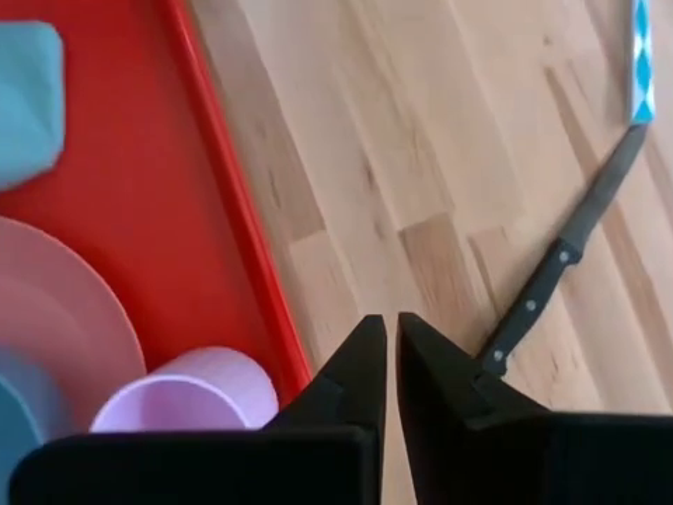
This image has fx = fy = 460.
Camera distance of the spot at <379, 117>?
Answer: 31.6 centimeters
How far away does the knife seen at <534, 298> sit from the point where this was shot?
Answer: 30.1 centimeters
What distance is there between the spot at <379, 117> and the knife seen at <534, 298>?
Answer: 16.2 centimeters
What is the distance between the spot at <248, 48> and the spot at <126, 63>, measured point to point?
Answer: 8.6 centimeters
